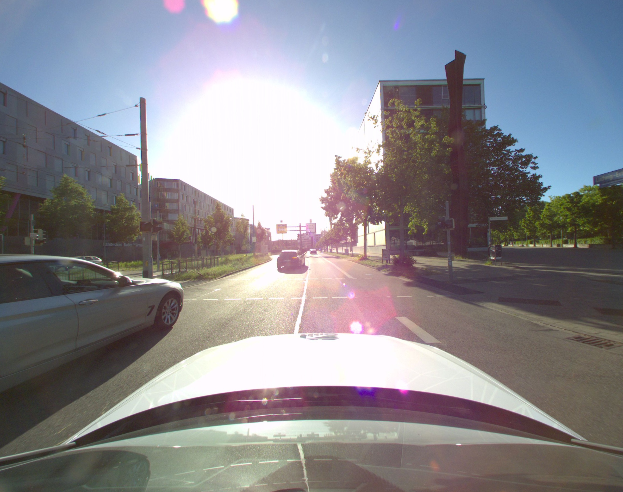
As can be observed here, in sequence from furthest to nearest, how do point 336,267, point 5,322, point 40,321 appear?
point 336,267 > point 40,321 > point 5,322

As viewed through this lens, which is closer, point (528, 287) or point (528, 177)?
point (528, 287)

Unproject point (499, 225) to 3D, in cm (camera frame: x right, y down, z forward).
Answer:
(2046, -211, 2600)

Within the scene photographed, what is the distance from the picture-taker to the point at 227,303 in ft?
22.6

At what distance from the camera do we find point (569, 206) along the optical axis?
33.5 metres

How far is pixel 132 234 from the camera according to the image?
4421 cm

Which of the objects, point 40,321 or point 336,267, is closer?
point 40,321

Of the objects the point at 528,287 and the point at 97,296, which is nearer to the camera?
the point at 97,296

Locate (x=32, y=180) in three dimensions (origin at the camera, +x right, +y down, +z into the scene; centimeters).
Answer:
(-4757, -1062, 3918)

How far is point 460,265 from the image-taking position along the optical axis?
16022mm

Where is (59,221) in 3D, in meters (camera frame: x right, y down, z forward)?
(-35.46, -3.16, 32.29)

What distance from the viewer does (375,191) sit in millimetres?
17687

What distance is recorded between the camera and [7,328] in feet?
7.40

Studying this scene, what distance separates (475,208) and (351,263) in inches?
573

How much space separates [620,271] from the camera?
1052 cm

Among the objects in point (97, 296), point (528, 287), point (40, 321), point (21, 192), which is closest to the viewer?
point (40, 321)

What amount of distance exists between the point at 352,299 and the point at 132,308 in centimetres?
538

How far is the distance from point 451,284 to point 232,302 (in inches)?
336

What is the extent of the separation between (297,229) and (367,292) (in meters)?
49.9

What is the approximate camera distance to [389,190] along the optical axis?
1543 cm

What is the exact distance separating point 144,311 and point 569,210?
1947 inches

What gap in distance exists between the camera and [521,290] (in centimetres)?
768

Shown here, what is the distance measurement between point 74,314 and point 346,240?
4300 centimetres
